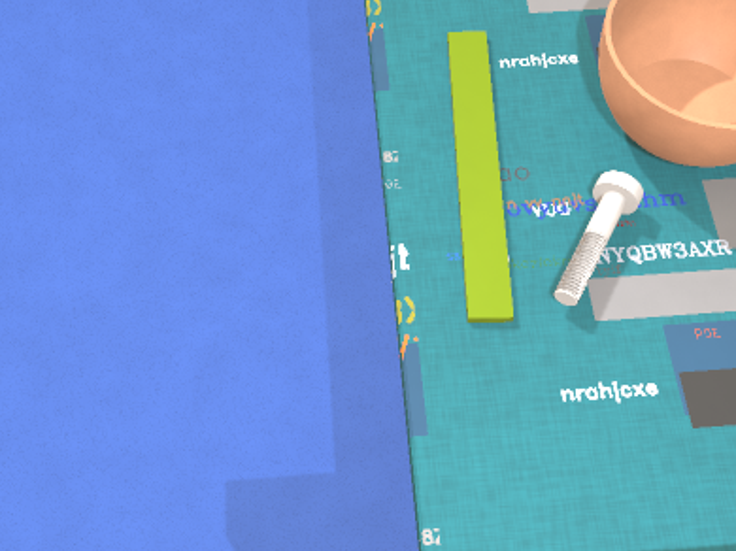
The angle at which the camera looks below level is 62 deg.
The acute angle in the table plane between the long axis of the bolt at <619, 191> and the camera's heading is 30 deg.
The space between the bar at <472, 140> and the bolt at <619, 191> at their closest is 2.6 centimetres.
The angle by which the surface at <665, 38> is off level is 56 deg.
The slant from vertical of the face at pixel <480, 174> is 90 deg.
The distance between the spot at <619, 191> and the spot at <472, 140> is 10.6 centimetres.
